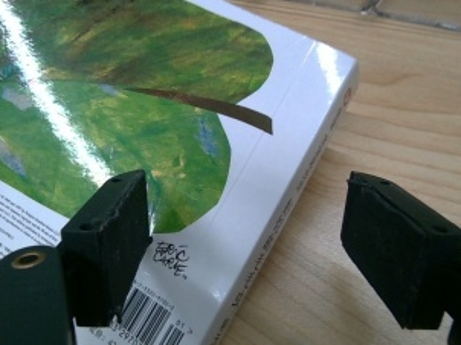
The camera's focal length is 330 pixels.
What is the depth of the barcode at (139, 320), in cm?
9.1
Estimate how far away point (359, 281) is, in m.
0.113
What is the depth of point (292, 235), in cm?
12.7
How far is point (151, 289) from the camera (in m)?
0.094
